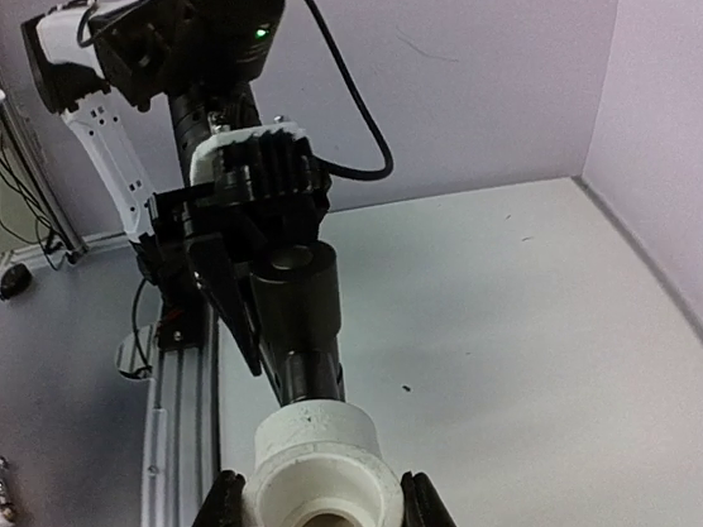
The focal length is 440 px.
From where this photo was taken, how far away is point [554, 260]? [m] 0.638 m.
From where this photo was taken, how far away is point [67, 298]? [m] 0.684 m.
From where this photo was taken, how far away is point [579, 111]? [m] 0.742 m.
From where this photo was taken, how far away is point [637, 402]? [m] 0.451 m.
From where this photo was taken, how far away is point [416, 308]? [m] 0.604 m.
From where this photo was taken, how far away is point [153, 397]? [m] 0.528 m.
